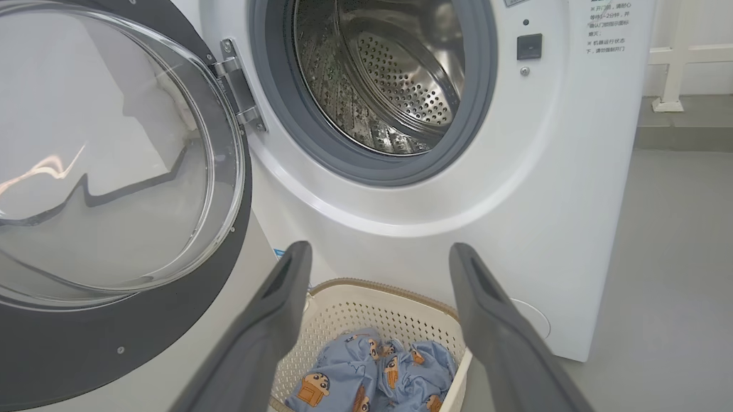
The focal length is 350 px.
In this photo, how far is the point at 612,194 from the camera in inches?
14.04

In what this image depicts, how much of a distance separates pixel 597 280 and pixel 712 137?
86.6cm

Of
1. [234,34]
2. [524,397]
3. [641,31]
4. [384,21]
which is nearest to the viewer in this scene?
[524,397]

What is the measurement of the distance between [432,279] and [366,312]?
0.143m

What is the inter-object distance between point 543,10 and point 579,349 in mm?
451

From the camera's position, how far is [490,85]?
1.244 feet

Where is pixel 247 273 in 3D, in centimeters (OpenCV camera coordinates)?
(-31.2, 17.5, 90.4)

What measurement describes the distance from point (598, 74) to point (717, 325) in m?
0.522

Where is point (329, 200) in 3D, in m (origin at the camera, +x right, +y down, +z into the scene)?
(-0.065, -0.009, 0.595)

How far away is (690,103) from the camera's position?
41.11 inches

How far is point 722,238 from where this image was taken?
67.6 cm

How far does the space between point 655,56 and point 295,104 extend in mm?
1072

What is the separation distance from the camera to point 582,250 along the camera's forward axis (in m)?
0.406

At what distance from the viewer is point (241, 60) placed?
0.523 m

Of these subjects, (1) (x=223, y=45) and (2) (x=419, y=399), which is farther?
(1) (x=223, y=45)

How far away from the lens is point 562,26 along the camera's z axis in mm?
314

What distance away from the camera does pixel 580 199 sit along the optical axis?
37.6 cm

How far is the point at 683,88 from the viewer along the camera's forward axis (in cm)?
108.3

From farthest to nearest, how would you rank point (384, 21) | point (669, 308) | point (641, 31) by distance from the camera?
point (384, 21) → point (669, 308) → point (641, 31)

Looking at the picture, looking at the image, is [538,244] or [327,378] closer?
[538,244]

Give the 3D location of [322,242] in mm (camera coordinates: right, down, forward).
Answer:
(-82, 67, 639)

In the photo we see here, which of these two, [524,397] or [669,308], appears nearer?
[524,397]

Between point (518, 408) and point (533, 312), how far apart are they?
49.2cm
